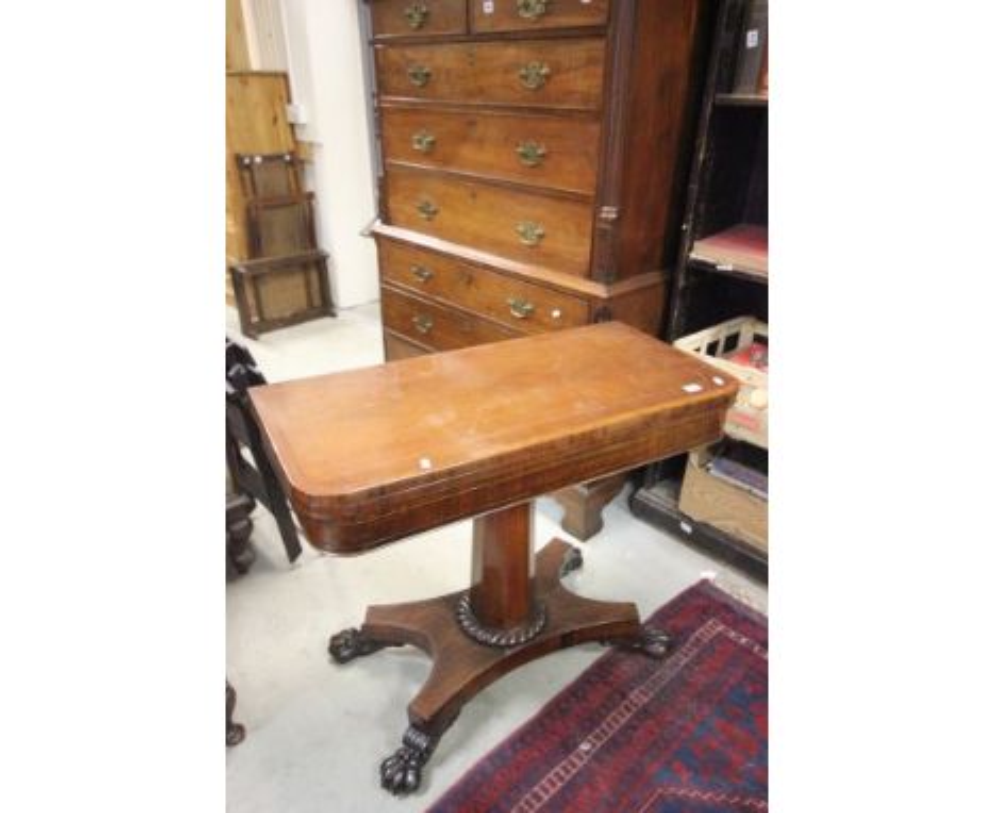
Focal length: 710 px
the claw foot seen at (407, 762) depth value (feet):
3.7
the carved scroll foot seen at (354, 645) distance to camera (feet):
4.4
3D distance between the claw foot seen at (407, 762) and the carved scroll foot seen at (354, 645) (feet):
0.9
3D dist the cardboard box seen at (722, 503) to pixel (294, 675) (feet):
3.1
